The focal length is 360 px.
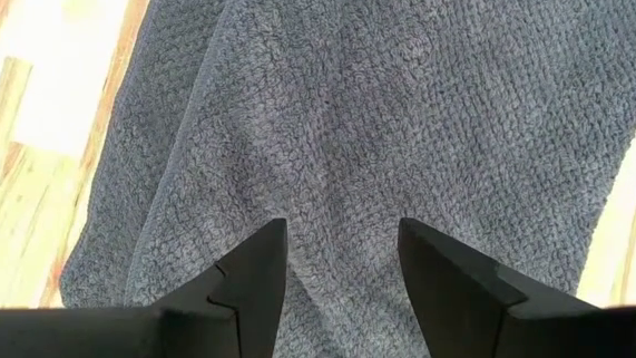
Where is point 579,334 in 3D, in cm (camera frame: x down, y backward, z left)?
(1.9, -4.5, -3.3)

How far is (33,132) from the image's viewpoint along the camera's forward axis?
0.222 metres

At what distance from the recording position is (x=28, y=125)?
8.71 inches

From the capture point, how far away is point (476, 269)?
0.241 feet

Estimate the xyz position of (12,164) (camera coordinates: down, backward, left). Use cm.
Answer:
(-0.9, -22.2, 19.2)

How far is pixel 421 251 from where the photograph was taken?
9.0 centimetres

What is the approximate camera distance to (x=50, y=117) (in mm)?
223

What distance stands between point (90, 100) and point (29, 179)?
6.2cm

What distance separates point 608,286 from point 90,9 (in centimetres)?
46.1

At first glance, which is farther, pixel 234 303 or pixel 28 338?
pixel 234 303

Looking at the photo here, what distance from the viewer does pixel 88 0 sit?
222mm

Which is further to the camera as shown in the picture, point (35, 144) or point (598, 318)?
point (35, 144)

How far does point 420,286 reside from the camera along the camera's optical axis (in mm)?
92

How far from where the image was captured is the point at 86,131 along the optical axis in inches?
8.96

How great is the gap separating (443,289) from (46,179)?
24.9 cm

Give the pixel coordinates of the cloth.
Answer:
(339, 239)

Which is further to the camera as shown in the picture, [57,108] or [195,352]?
[57,108]
